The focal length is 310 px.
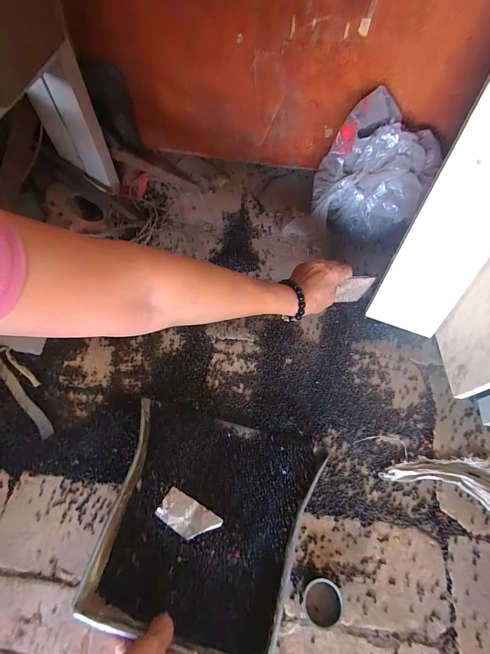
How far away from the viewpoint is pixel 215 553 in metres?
0.360

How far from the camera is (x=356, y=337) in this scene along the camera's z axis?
516 mm

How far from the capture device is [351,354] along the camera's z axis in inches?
19.56

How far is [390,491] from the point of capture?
42.6 centimetres

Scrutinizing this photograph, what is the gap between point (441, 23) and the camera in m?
0.443

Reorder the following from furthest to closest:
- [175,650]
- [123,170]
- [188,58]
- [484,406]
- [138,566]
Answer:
[123,170]
[188,58]
[484,406]
[138,566]
[175,650]

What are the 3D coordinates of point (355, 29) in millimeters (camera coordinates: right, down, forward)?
(159, -428, 442)

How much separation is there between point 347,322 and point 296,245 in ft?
0.662

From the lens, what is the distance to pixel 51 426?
0.447 m

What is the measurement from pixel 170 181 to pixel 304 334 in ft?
1.430

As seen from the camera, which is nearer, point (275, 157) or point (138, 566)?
point (138, 566)

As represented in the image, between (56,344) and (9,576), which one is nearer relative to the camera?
(9,576)

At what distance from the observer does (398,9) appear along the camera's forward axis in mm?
432

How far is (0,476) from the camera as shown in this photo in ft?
1.364

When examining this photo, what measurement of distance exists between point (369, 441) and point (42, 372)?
50.9cm

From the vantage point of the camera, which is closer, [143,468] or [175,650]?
[175,650]

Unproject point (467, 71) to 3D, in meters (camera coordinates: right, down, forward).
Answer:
(0.355, -0.407, 0.490)

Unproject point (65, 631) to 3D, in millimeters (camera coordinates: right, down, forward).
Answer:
(-208, 352, 355)

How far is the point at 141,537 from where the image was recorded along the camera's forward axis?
36.8 cm

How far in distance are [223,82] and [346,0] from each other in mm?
209

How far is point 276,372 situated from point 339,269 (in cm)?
18.2

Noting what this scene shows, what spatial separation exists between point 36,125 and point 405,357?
72.1 cm

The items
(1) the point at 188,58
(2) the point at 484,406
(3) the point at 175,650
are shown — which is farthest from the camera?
(1) the point at 188,58
